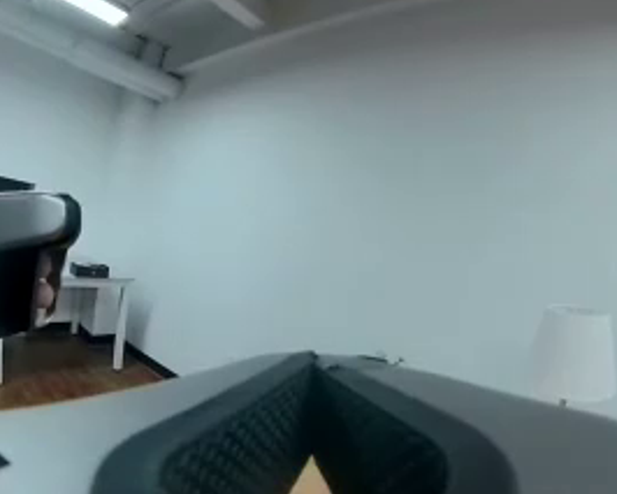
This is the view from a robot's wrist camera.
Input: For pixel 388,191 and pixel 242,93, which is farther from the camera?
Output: pixel 242,93
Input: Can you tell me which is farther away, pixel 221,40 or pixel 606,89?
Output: pixel 221,40
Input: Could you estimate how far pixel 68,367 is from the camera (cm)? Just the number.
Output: 227
